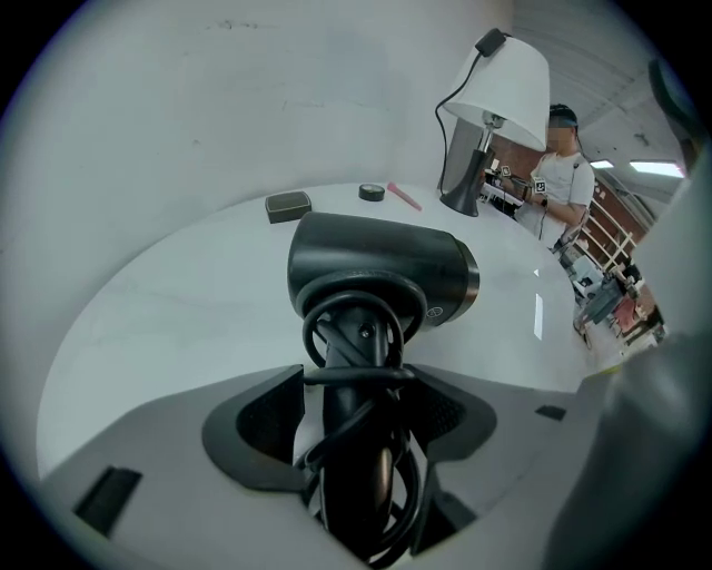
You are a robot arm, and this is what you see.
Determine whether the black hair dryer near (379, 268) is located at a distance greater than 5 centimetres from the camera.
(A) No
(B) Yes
B
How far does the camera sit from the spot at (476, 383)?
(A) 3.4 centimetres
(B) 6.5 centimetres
B
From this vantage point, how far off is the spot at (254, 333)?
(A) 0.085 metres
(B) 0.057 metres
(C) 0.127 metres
C
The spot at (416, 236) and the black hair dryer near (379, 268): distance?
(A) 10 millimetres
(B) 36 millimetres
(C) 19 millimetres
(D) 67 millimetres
B
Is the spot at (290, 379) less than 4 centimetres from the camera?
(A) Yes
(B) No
B
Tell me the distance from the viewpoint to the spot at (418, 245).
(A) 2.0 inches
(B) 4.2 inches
B
